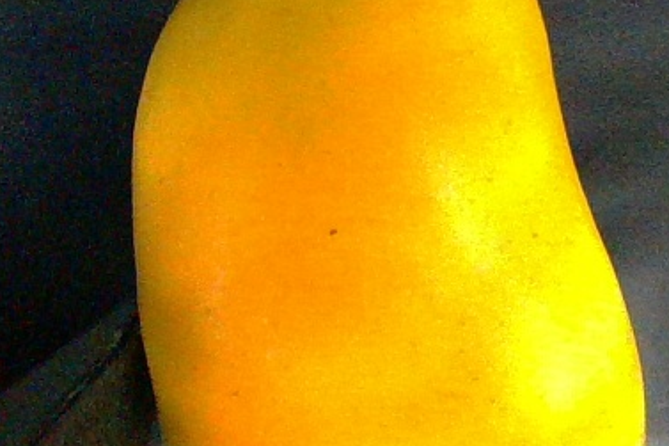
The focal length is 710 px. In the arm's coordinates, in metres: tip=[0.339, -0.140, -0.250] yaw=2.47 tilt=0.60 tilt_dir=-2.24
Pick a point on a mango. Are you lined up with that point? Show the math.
Mango: at (380, 240)
Going straight down, the gripper lands at: (436, 301)
Gap right in the image ≈ -0.008 m
Gap up in the image ≈ 0.010 m
Image right, in the arm's axes = (cos(yaw), sin(yaw)) = (cos(2.47), sin(2.47)) = (-0.783, 0.622)
Image up, in the arm's axes = (-sin(yaw), cos(yaw)) = (-0.622, -0.783)
Move = gap right · image right + gap up · image up = -0.008 · (-0.783, 0.622) + 0.010 · (-0.622, -0.783) = (0.000, -0.013) m
Goal = tip + move = (0.339, -0.140) + (0.000, -0.013) = (0.339, -0.153) m
Length of the move = √(0.000² + (-0.013)²) = 0.013 m
Lined up (within 0.02 m)? 0.013 < 0.02, so yes
